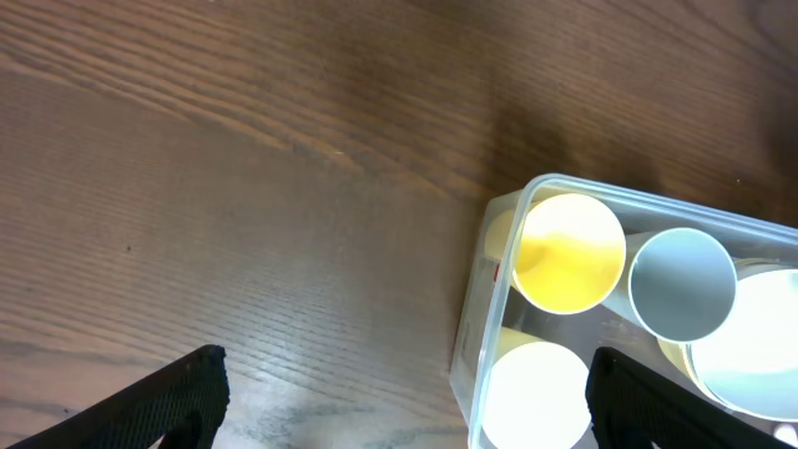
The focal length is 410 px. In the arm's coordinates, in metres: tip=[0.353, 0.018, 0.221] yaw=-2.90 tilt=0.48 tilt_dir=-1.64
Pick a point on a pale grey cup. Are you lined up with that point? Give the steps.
Pale grey cup: at (675, 293)
Where the gripper would land: (356, 266)
Error right in the image ~ 0.230 m
Error up in the image ~ -0.015 m
Image right, in the arm's axes = (cos(yaw), sin(yaw)) = (cos(-2.90), sin(-2.90)) = (-0.971, -0.239)
Image up, in the arm's axes = (-sin(yaw), cos(yaw)) = (0.239, -0.971)
Move = error right * image right + error up * image up = 0.230 * (-0.971, -0.239) + (-0.015) * (0.239, -0.971) = (-0.227, -0.040) m
Goal = tip + move = (0.353, 0.018) + (-0.227, -0.040) = (0.126, -0.022) m
Distance to move = sqrt((-0.227)**2 + (-0.040)**2) = 0.230 m
Lined up (within 0.02 m)? 0.230 >= 0.02, so no
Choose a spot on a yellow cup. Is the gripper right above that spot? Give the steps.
Yellow cup: at (571, 247)
Where the gripper would land: (356, 266)
Error right in the image ~ 0.158 m
Error up in the image ~ 0.019 m
Image right, in the arm's axes = (cos(yaw), sin(yaw)) = (cos(-2.90), sin(-2.90)) = (-0.971, -0.239)
Image up, in the arm's axes = (-sin(yaw), cos(yaw)) = (0.239, -0.971)
Move = error right * image right + error up * image up = 0.158 * (-0.971, -0.239) + 0.019 * (0.239, -0.971) = (-0.149, -0.056) m
Goal = tip + move = (0.353, 0.018) + (-0.149, -0.056) = (0.204, -0.038) m
Distance to move = sqrt((-0.149)**2 + (-0.056)**2) = 0.159 m
Lined up (within 0.02 m)? 0.159 >= 0.02, so no
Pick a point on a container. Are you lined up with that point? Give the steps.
Container: at (754, 238)
Where the gripper would land: (356, 266)
Error right in the image ~ 0.265 m
Error up in the image ~ 0.027 m
Image right, in the arm's axes = (cos(yaw), sin(yaw)) = (cos(-2.90), sin(-2.90)) = (-0.971, -0.239)
Image up, in the arm's axes = (-sin(yaw), cos(yaw)) = (0.239, -0.971)
Move = error right * image right + error up * image up = 0.265 * (-0.971, -0.239) + 0.027 * (0.239, -0.971) = (-0.251, -0.090) m
Goal = tip + move = (0.353, 0.018) + (-0.251, -0.090) = (0.102, -0.072) m
Distance to move = sqrt((-0.251)**2 + (-0.090)**2) = 0.267 m
Lined up (within 0.02 m)? 0.267 >= 0.02, so no
